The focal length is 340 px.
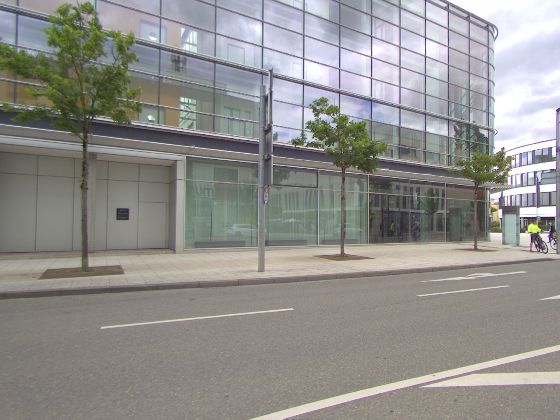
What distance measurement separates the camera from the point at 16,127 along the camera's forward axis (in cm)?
1230

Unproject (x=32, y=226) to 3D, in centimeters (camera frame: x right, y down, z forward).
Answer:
(-1012, 64, 1468)

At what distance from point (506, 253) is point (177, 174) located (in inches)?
607

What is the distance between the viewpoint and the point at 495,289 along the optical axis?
24.6ft

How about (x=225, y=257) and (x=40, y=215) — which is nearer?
(x=225, y=257)

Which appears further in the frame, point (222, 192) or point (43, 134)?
point (222, 192)

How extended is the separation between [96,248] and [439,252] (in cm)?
1476

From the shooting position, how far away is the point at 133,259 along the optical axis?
12.2m

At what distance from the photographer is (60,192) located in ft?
49.7

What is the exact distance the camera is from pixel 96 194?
15.7 m

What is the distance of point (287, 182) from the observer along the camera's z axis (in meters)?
18.1

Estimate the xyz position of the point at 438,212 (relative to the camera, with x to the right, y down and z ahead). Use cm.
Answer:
(1121, 20, 2389)

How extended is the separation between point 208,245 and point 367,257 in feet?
23.8

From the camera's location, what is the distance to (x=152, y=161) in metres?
16.8

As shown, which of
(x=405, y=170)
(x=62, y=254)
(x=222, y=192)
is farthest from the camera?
(x=405, y=170)

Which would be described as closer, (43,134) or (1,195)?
(43,134)

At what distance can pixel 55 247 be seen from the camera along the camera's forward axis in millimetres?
14635

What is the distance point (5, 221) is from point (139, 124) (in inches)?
251

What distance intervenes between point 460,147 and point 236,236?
59910mm

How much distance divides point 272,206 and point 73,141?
9111 millimetres

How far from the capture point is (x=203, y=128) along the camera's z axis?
15.8 meters

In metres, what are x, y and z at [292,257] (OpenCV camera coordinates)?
(0.47, 1.74, 13.13)

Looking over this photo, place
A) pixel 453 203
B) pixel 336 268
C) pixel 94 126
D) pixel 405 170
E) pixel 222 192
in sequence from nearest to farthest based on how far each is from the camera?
1. pixel 336 268
2. pixel 94 126
3. pixel 222 192
4. pixel 405 170
5. pixel 453 203
